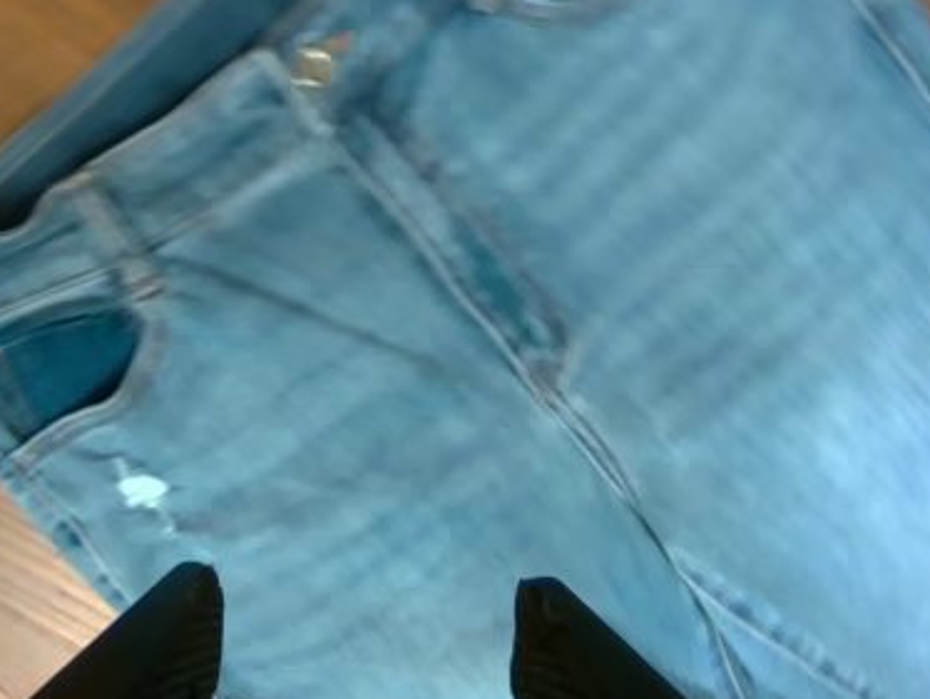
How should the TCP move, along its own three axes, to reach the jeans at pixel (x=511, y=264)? Right: 5.9 cm; down: 5.8 cm; forward: 24.8 cm
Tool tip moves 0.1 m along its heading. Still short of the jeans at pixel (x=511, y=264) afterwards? Yes
